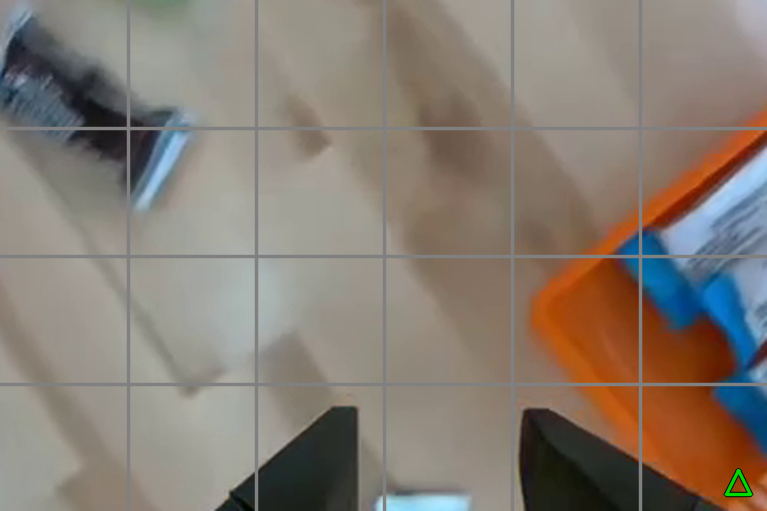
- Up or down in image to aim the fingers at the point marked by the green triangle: down
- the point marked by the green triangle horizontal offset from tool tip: 10.3 cm to the right
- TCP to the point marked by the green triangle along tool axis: 10.0 cm
